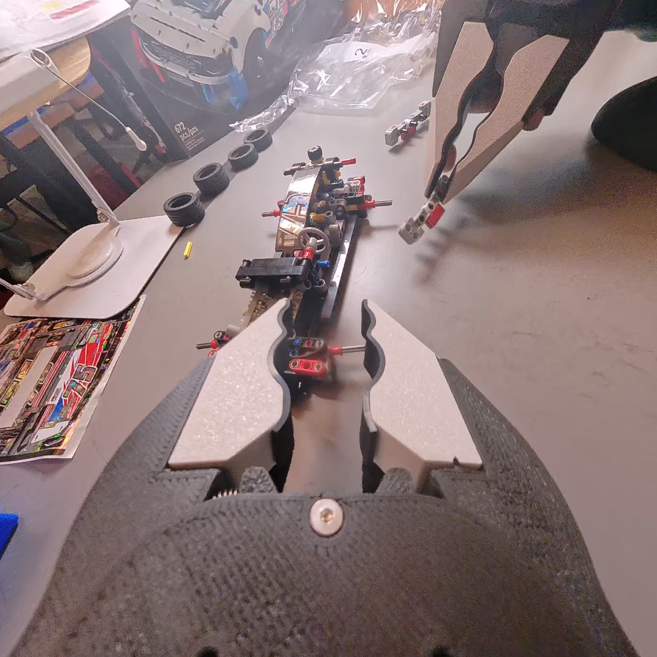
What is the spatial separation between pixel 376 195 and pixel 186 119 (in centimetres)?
37.6

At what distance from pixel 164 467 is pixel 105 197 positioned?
2225 millimetres

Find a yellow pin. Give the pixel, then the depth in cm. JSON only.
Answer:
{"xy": [187, 248], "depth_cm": 31.7}

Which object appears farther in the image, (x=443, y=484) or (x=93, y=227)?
(x=93, y=227)

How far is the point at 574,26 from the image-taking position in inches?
6.21

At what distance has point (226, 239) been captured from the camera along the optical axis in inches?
12.42

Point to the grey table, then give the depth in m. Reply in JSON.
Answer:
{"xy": [533, 337], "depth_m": 0.170}

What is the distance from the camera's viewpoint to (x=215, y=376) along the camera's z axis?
8.6cm

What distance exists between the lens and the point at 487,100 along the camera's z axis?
21.5 cm

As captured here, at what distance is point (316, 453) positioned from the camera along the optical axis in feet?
0.55

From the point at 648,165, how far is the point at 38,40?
524 millimetres

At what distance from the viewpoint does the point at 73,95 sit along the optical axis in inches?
45.22

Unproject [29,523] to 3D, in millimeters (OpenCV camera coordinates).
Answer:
(-208, 135, 191)

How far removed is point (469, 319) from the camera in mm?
187

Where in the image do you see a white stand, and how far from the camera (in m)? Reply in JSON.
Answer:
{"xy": [96, 263], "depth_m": 0.339}

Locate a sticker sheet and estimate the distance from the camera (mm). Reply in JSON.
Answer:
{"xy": [46, 387], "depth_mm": 260}

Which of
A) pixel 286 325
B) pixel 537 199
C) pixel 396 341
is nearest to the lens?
pixel 396 341

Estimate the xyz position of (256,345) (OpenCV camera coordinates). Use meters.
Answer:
(-0.026, 0.006, 0.100)

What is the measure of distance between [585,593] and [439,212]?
22.3 cm

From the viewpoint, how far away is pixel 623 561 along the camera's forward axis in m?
0.11

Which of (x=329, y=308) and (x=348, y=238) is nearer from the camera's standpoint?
(x=329, y=308)
